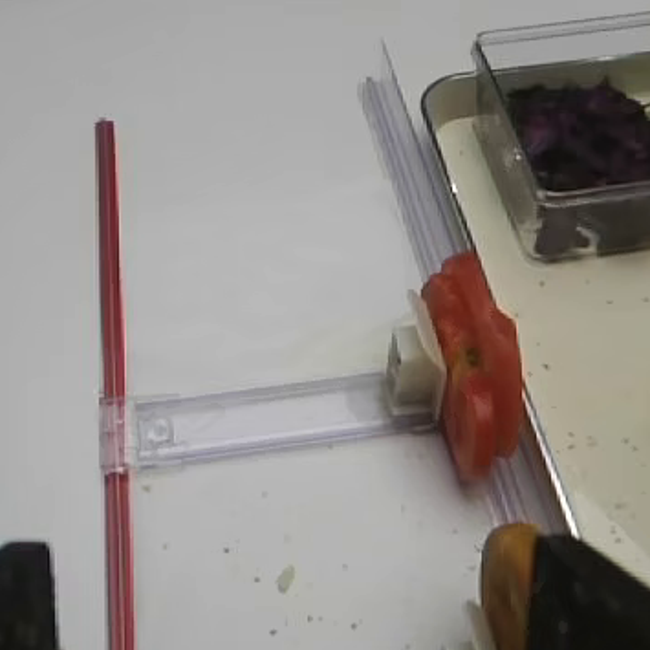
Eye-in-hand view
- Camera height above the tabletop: 349 millimetres
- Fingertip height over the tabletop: 233 millimetres
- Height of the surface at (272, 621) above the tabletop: 0 millimetres
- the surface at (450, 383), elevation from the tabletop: 43 millimetres
